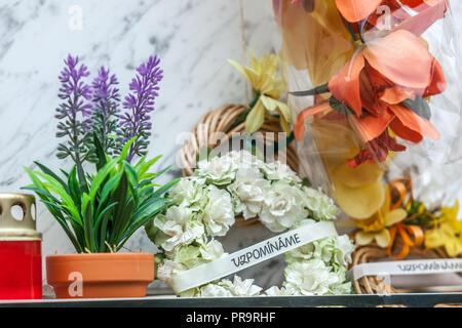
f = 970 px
- the purple lavender flower at (74, 113) z distance from camera: 92.6 cm
- farther from viewpoint the woven wicker wreath at (227, 127) vs the terracotta flower pot: the woven wicker wreath
- the white carnation wreath at (248, 200) depth (from camera): 94.9 cm
- spatial distance the white carnation wreath at (248, 200) to the artificial lavender plant at (114, 172): 13.6 cm
